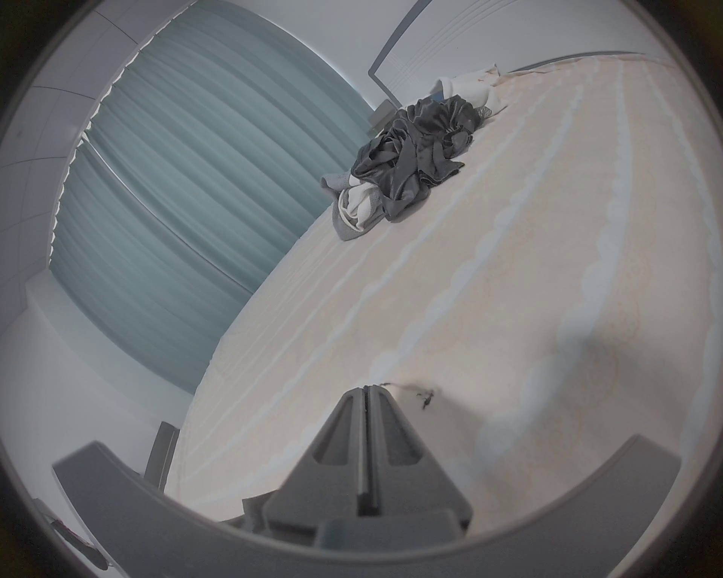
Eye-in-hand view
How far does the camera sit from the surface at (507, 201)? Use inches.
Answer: approximately 5.2 in
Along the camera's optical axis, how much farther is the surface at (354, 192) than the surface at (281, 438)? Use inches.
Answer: approximately 5.8 in
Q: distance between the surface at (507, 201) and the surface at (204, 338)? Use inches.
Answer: approximately 86.8 in
